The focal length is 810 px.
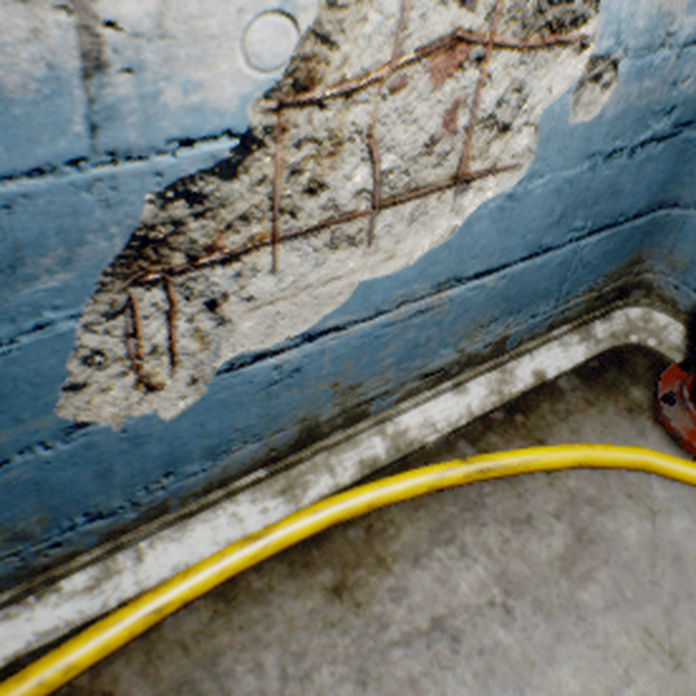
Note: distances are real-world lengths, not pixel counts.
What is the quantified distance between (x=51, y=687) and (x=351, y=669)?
27.2 inches

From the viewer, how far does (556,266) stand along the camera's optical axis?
2.56m

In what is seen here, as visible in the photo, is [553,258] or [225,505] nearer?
[225,505]

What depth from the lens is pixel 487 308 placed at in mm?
2486

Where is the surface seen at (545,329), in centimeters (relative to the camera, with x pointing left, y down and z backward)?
(-73, -7, -282)

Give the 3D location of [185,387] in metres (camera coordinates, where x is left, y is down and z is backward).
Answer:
(0.35, 0.08, -1.93)

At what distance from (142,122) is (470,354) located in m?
1.46

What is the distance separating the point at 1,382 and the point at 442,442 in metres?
1.44

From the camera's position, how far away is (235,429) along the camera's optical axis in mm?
2152

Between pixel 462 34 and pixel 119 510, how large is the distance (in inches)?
54.2

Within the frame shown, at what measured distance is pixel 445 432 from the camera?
8.75ft

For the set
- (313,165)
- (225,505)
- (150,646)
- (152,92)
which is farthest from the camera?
(225,505)

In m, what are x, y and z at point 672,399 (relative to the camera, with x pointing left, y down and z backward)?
(-1.17, 0.19, -2.75)

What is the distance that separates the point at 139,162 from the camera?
4.82ft

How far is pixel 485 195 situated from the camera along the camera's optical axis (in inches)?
82.2

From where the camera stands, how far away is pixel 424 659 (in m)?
2.17

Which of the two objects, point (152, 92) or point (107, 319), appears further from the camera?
point (107, 319)

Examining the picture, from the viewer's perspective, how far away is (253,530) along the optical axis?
2.36 metres

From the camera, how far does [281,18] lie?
1422mm

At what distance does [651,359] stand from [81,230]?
7.53ft

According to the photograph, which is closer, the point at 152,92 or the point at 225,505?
the point at 152,92

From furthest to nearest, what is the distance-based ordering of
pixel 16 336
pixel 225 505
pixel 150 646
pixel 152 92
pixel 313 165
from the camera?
pixel 225 505 > pixel 150 646 > pixel 313 165 > pixel 16 336 > pixel 152 92

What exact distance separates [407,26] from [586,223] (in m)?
1.14
